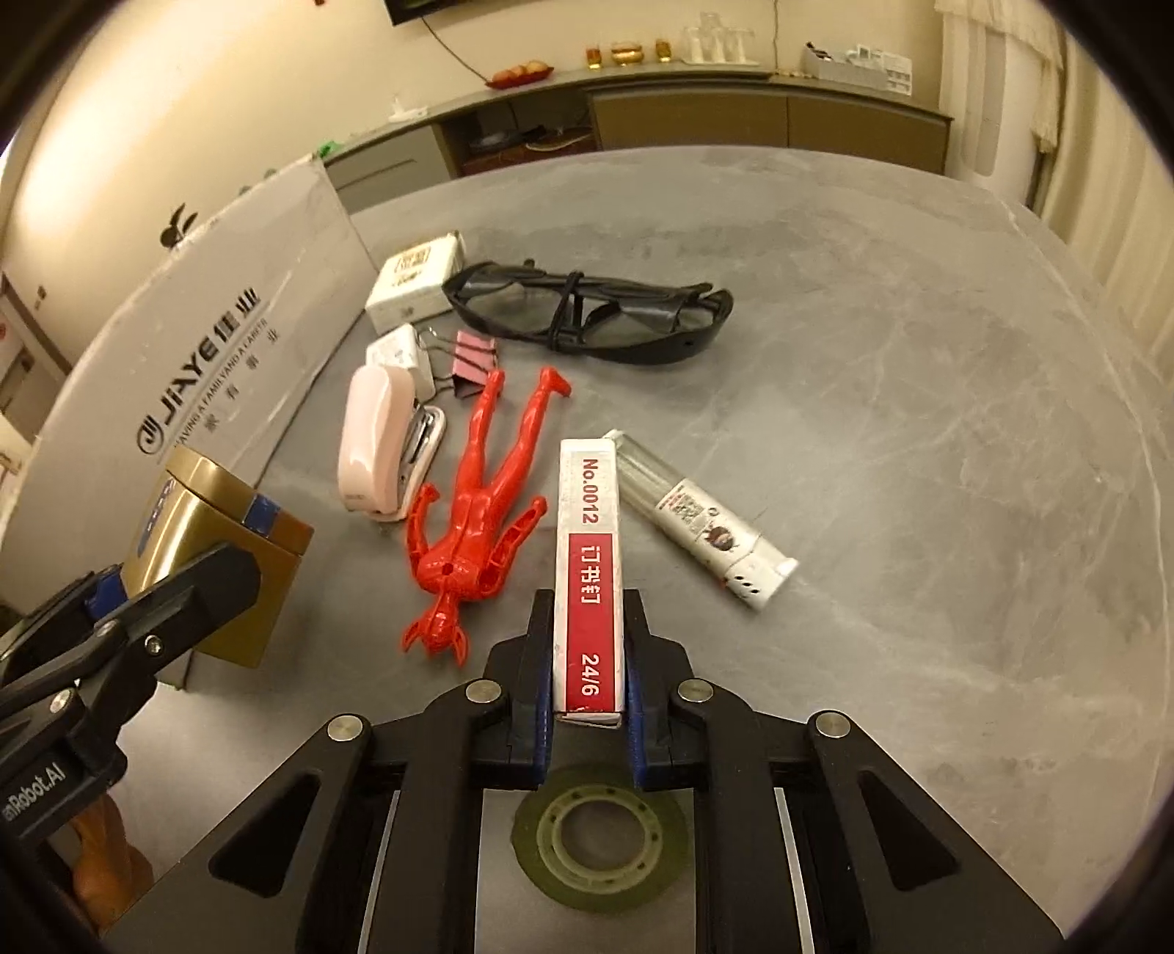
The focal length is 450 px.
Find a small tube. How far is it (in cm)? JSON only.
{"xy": [687, 514], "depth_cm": 14.0}
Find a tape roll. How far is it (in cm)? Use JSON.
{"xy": [654, 872], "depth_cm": 8.7}
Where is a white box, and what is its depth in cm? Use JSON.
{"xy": [409, 286], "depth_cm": 23.1}
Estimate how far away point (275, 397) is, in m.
0.220
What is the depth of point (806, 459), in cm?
15.3
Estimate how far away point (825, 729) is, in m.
0.064
